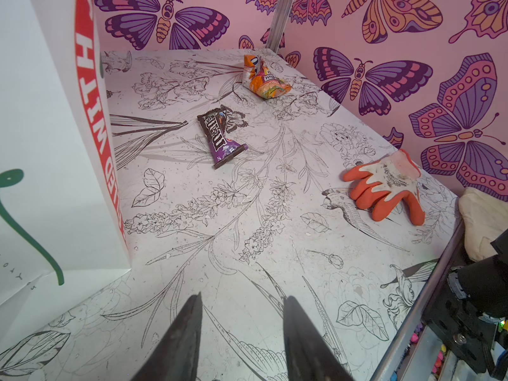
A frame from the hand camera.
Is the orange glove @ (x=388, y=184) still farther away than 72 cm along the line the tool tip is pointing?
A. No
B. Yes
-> A
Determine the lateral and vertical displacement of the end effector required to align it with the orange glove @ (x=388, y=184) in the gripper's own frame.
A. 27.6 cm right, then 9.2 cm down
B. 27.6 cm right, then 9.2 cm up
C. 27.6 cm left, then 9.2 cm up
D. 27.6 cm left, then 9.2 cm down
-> A
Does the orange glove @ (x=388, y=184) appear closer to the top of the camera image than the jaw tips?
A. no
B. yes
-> B
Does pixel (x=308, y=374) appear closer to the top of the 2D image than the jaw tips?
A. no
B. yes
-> A
